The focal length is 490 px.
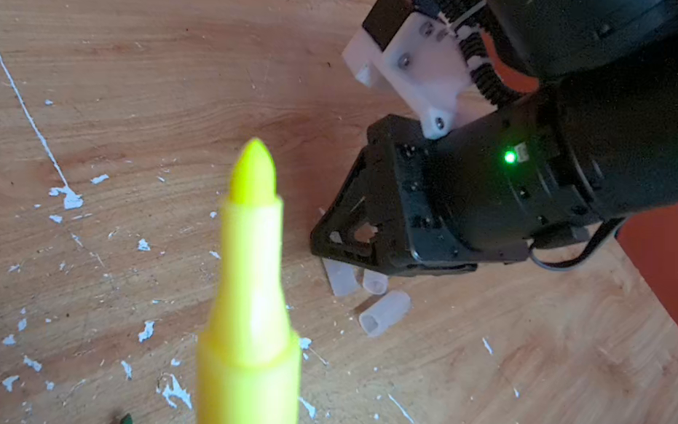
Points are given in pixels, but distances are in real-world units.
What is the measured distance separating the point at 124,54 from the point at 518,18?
0.232 meters

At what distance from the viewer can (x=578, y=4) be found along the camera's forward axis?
0.581ft

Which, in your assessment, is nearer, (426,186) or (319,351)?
(426,186)

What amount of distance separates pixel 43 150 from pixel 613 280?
529 millimetres

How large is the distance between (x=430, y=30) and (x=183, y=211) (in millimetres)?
157

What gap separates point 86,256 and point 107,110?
9.3 cm

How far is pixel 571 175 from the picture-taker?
220 mm

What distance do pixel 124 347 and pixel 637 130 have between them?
0.219m

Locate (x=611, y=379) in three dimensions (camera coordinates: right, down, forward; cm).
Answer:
(21.2, 12.9, 45.5)

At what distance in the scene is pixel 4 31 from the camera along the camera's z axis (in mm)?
253

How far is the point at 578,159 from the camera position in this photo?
215mm

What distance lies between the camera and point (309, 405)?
263 millimetres

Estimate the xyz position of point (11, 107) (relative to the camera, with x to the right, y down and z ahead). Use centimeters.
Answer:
(-17.6, -5.3, 23.3)

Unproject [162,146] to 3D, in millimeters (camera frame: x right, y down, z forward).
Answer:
(-109, -38, 284)

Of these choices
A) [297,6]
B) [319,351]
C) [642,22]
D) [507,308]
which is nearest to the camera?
[642,22]

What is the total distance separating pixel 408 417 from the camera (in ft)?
0.990

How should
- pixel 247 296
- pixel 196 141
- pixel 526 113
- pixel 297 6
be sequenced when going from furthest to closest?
pixel 297 6, pixel 196 141, pixel 526 113, pixel 247 296

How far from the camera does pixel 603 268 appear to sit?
1.801ft

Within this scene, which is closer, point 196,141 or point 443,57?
point 443,57

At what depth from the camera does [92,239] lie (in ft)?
0.749

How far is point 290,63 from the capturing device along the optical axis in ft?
1.336

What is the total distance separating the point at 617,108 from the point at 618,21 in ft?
0.116

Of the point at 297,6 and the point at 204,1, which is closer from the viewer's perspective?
the point at 204,1
